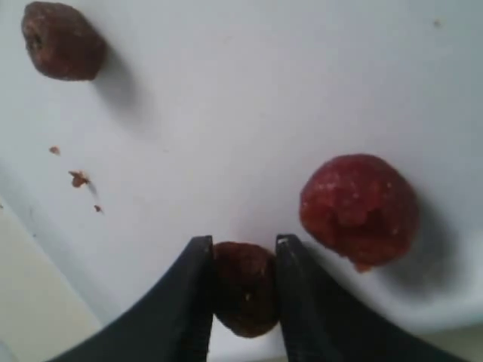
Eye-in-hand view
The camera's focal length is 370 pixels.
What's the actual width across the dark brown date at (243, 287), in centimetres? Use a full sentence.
The breadth of the dark brown date at (243, 287) is about 1.7 cm.
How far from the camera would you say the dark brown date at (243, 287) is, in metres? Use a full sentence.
The estimated depth of the dark brown date at (243, 287) from the camera is 0.106 m.
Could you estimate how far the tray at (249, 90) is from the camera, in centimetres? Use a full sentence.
The camera is separated from the tray at (249, 90) by 11.1 cm.
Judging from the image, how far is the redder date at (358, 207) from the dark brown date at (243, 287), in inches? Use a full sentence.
The dark brown date at (243, 287) lies at a distance from the redder date at (358, 207) of about 1.6 in.
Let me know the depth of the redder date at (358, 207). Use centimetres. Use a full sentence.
From where the picture was taken, the redder date at (358, 207) is about 8.5 cm away.
